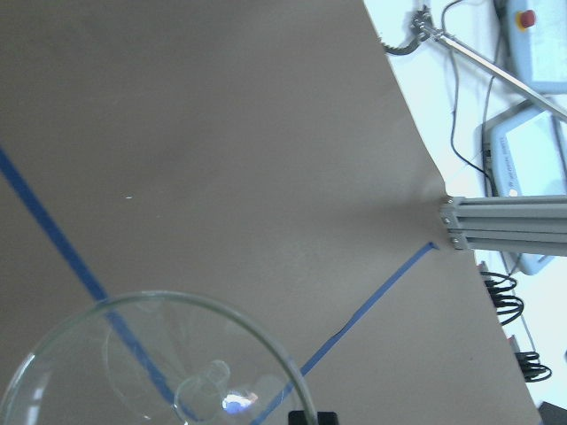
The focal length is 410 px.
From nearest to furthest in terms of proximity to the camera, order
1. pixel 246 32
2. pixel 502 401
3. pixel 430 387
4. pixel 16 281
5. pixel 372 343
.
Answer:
pixel 16 281
pixel 246 32
pixel 372 343
pixel 430 387
pixel 502 401

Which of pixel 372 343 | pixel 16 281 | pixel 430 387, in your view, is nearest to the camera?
pixel 16 281

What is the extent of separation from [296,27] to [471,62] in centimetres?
29.3

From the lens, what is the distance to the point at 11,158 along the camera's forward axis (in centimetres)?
32.3

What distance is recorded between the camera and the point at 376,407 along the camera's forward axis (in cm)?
46.4

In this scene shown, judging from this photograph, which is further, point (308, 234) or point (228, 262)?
point (308, 234)

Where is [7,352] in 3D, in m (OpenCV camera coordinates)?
(-0.216, 0.109, 0.320)

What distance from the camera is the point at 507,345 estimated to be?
1.803 feet

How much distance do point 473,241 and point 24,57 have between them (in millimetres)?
505

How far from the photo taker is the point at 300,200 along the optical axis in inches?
16.85

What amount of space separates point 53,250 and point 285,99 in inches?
10.09

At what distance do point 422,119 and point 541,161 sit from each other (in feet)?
1.230

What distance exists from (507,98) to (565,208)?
299mm

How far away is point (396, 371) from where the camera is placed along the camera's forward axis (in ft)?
1.557

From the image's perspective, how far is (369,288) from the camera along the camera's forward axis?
0.461 metres

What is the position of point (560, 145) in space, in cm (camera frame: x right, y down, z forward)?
(52.2, -13.0, 77.3)

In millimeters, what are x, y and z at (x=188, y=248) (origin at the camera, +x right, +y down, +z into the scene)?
(-88, 31, 378)

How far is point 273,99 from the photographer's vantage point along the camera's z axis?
0.418 meters

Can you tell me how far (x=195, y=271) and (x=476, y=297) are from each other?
0.363 m

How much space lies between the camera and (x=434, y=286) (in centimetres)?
49.7

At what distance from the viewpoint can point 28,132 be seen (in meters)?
0.328

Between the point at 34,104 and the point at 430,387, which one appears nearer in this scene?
the point at 34,104

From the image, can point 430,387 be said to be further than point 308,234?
Yes
